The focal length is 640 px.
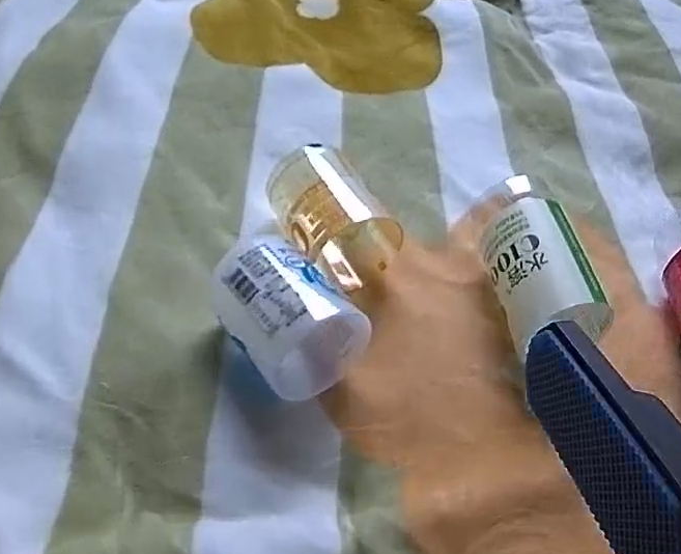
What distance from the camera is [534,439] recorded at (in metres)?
0.34

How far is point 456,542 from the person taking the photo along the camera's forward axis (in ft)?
0.97

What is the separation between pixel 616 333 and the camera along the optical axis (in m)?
0.39

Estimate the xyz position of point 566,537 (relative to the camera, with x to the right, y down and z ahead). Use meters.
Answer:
(0.119, 0.139, 0.300)

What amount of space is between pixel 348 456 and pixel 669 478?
0.25 metres

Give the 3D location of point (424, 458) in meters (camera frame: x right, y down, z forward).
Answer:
(0.045, 0.095, 0.324)

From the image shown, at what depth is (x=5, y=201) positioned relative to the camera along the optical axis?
376mm

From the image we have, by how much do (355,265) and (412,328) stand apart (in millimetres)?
52

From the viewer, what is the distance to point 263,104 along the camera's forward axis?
0.48 metres

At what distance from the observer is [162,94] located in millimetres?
463

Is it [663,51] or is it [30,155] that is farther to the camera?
[663,51]

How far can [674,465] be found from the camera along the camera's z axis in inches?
3.12

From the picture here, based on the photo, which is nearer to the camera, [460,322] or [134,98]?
[460,322]

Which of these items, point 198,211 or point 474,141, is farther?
point 474,141

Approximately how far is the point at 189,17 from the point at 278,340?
1.175 ft

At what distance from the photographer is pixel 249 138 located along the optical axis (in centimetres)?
45.5

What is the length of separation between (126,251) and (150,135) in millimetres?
106

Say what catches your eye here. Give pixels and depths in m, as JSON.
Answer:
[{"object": "blanket", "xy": [158, 545], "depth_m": 0.269}]
